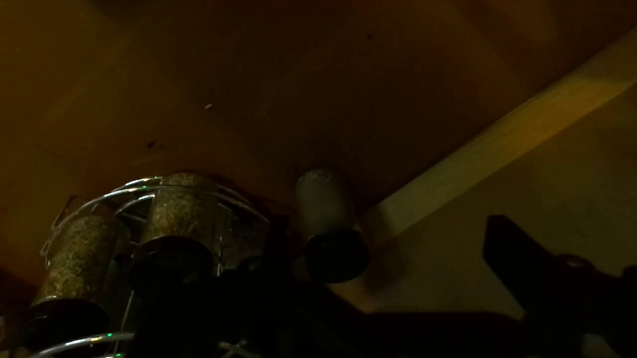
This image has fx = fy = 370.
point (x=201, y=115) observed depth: 10.4 in
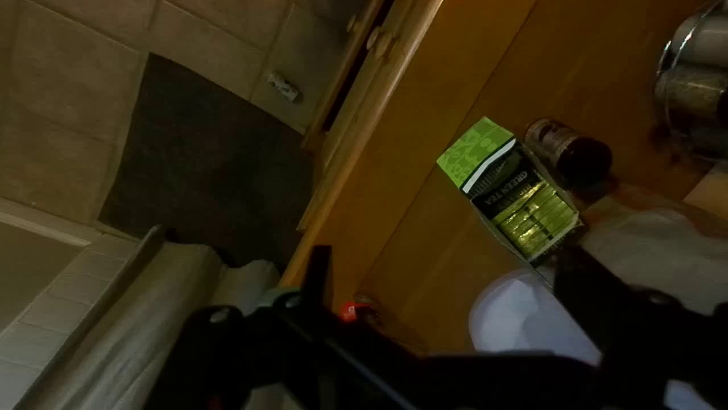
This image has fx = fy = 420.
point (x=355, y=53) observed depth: 28.7 in
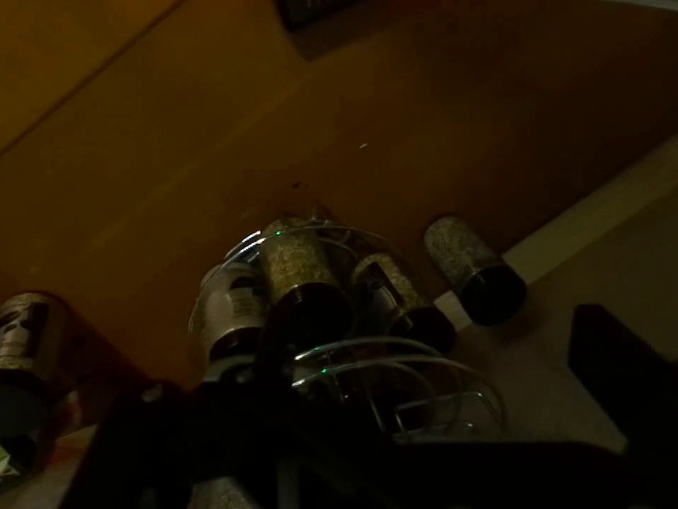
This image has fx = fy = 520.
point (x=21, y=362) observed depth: 12.1 in
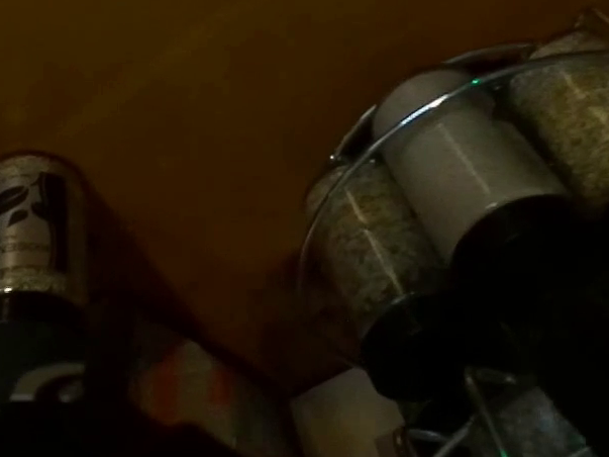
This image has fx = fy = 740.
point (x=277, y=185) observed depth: 12.9 in
